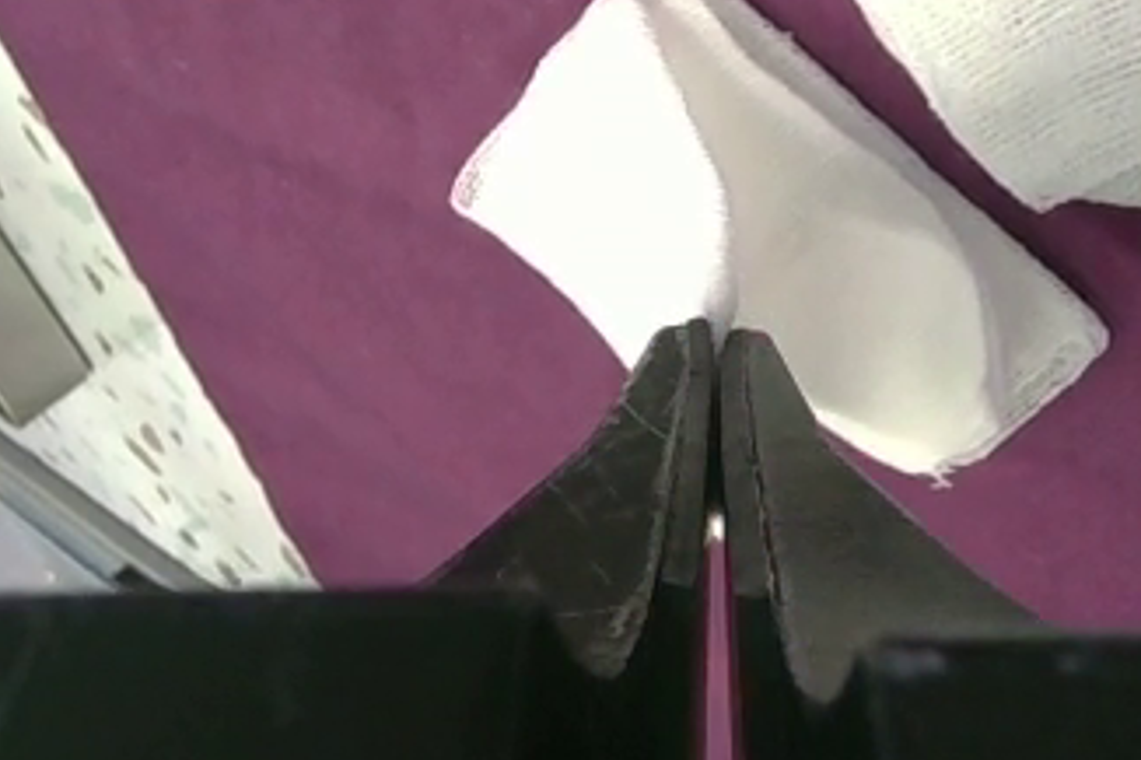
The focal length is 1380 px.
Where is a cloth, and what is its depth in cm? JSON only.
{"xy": [684, 173], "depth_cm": 15.9}
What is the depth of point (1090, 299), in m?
0.15
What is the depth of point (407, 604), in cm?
3.4
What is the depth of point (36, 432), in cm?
64.0
